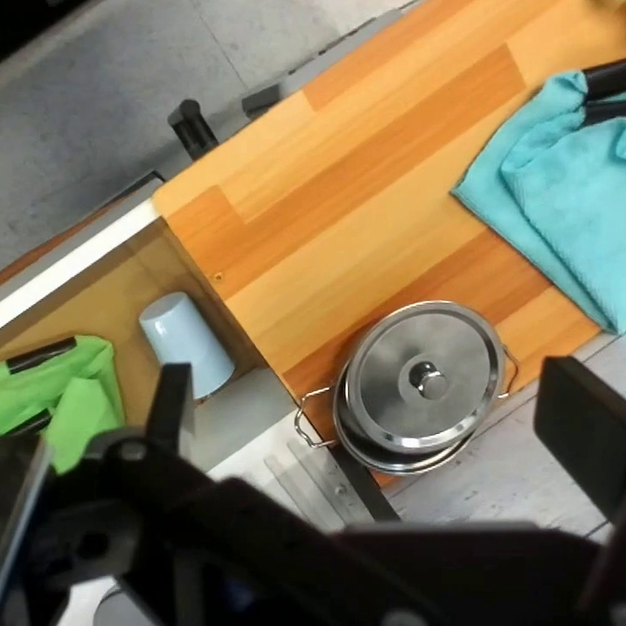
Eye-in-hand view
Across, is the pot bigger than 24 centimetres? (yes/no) No.
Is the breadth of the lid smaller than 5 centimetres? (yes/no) No.
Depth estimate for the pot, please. Roughly 39.2 centimetres.
